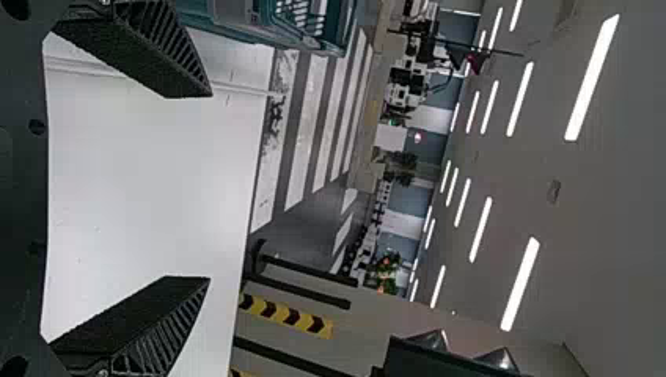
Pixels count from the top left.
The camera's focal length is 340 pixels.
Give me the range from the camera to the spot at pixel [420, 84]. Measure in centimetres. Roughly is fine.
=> 931 centimetres.
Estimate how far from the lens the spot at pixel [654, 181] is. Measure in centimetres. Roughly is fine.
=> The spot at pixel [654, 181] sits about 232 centimetres away.
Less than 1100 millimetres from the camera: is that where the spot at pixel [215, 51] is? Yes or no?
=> yes
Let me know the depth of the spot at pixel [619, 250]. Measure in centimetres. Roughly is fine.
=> I'd say 249 centimetres.
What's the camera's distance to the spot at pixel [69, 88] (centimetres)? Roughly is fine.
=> Around 28 centimetres.
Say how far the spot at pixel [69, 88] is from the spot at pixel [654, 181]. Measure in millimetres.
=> Approximately 3162 millimetres.
